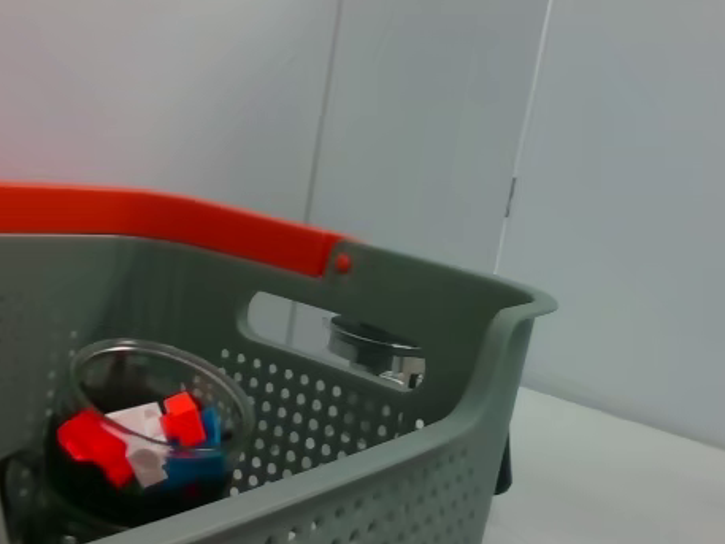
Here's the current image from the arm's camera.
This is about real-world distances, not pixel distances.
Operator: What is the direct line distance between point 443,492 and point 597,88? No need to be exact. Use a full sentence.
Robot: Point 443,492 and point 597,88 sit about 0.69 metres from each other.
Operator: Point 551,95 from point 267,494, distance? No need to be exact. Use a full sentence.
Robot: Measured point to point, point 551,95 and point 267,494 are 0.80 metres apart.
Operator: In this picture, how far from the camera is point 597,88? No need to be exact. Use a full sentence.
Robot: The estimated depth of point 597,88 from the camera is 0.95 metres.
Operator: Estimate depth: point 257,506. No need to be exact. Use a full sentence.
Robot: The camera is separated from point 257,506 by 0.24 metres.
